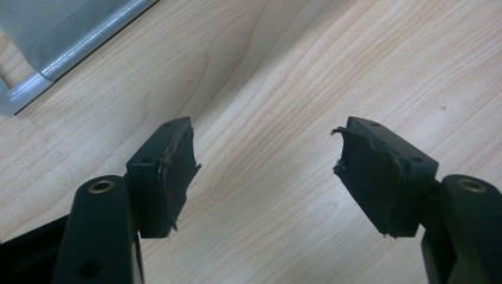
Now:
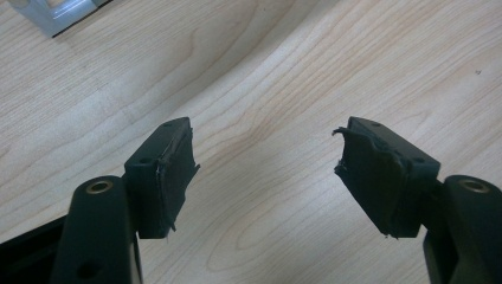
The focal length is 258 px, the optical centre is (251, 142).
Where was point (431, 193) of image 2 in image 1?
on the gripper
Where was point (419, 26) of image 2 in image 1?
[378, 65]
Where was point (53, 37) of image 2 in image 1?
[15, 114]
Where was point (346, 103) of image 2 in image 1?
[305, 154]
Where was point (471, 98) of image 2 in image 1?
[439, 136]
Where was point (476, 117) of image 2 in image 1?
[445, 156]
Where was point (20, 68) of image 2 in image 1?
out of view
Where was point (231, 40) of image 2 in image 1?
[184, 100]
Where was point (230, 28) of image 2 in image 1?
[182, 88]
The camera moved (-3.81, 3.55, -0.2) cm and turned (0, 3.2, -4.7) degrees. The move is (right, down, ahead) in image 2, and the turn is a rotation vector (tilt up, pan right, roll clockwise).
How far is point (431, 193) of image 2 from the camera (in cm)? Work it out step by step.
In image 1: it moves with the camera, so can't triangulate
Estimated depth ≈ 7.5 cm
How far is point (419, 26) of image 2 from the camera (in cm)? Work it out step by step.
In image 1: (378, 65)
Lens distortion: small
With the camera's turn undone = (378, 65) rotated by (0, -3.2, 4.7) degrees = (366, 77)
Disparity in x = 366 − 419 = -53 px
Pixels from centre = 366 − 251 = 115 px
Depth = (focal length × move right − pixels from centre × move ahead) / disparity = (258 × (-3.81) − 115 × (-0.2)) / (-53) = (-982.98 − (-23)) / (-53) = -959.98 / (-53) = 18.1 cm
